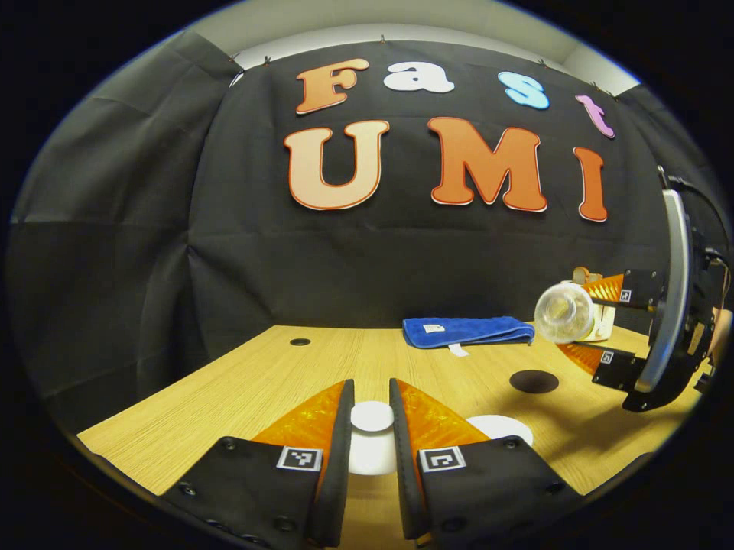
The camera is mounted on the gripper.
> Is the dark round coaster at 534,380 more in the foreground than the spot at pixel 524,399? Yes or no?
No.
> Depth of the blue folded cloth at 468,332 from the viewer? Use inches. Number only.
22.5
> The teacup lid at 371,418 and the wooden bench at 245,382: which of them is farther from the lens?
wooden bench
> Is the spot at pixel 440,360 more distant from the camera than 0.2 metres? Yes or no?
Yes.
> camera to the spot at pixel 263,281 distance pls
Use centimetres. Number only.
69.2
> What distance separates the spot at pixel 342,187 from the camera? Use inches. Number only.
24.9
